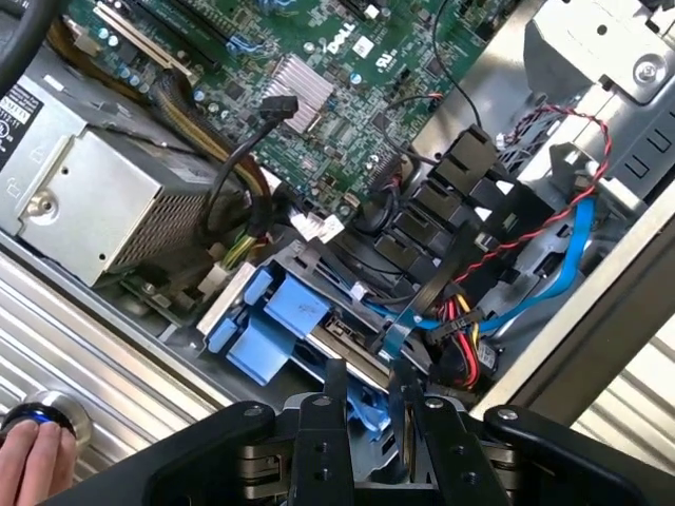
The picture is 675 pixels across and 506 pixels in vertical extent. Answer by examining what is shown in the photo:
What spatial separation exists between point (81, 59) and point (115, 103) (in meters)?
0.05

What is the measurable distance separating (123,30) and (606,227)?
0.35 metres

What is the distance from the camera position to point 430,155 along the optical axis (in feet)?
1.12

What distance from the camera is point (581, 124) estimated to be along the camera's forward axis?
0.25 m

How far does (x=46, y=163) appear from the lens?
19.1 cm

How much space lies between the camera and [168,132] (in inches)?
12.36

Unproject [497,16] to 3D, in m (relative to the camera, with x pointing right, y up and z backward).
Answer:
(0.123, 0.185, -0.315)

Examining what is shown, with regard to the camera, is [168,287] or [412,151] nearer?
[168,287]

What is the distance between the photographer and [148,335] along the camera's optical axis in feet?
0.68

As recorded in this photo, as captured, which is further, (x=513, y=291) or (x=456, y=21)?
(x=456, y=21)

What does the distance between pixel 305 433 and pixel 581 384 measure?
164 millimetres

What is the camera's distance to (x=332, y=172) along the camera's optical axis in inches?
13.27

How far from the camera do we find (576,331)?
19.4 cm

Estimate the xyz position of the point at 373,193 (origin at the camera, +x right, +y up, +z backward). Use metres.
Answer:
(0.030, 0.052, -0.336)

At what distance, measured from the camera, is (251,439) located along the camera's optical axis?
0.312 feet

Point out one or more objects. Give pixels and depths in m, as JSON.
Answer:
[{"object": "flat silver metal disk", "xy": [342, 344], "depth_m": 0.216}]

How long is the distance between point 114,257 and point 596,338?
0.23 meters

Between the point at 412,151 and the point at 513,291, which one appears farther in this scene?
the point at 412,151
